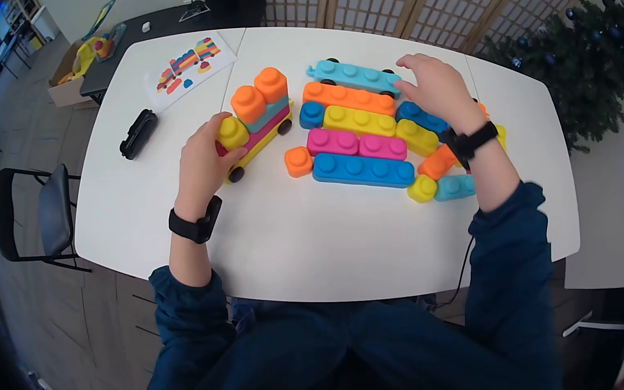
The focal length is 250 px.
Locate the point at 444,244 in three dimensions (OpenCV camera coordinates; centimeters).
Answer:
(24.7, 10.0, 42.3)

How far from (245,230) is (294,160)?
0.151 metres

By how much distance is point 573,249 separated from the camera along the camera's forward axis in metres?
0.436

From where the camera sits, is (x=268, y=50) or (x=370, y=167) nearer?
(x=370, y=167)

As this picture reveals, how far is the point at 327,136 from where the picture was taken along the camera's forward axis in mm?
415

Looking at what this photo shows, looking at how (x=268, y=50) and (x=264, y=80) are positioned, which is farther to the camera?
(x=268, y=50)

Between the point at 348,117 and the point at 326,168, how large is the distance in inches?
4.15

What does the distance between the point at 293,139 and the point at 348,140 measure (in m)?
0.104

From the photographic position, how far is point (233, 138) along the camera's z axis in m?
0.351

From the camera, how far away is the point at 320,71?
0.449 meters

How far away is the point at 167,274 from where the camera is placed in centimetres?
30.5

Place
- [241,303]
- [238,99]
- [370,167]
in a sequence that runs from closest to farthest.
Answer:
1. [238,99]
2. [370,167]
3. [241,303]

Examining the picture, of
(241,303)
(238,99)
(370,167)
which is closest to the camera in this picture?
(238,99)

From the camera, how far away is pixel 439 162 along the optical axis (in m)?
0.412

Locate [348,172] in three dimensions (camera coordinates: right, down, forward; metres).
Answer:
(0.060, -0.037, 0.406)

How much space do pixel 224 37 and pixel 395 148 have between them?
0.478 m

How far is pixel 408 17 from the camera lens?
3.061 feet

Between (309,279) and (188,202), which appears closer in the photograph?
(188,202)

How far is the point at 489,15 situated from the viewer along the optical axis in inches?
29.92

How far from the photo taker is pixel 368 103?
43.1 centimetres

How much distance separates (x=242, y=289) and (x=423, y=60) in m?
0.464

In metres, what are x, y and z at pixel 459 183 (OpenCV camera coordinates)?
(0.269, -0.017, 0.401)

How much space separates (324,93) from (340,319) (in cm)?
39.4
